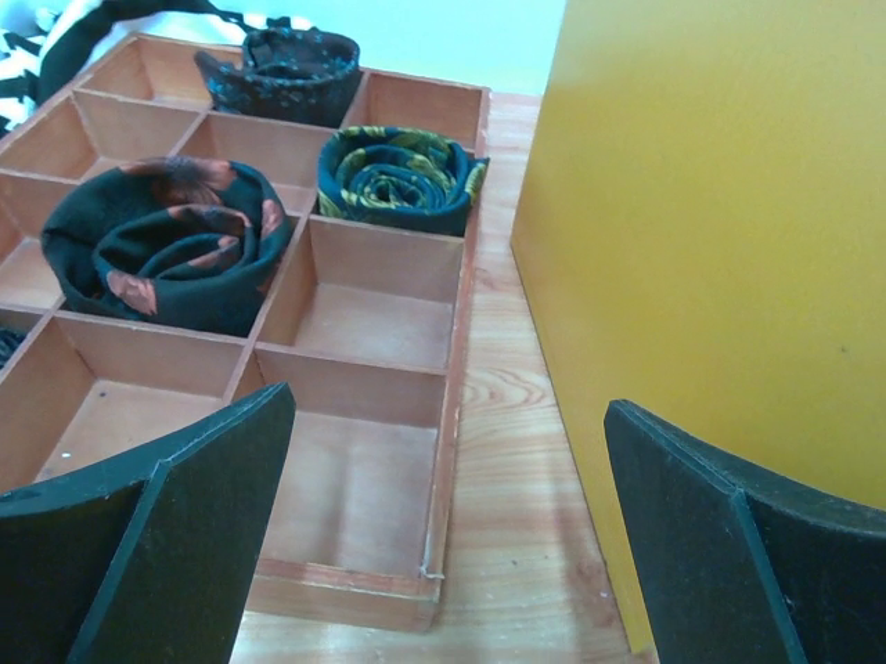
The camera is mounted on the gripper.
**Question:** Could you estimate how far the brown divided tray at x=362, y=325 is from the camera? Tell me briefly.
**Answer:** Approximately 29.4 centimetres.

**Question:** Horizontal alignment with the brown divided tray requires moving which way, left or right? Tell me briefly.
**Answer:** Left.

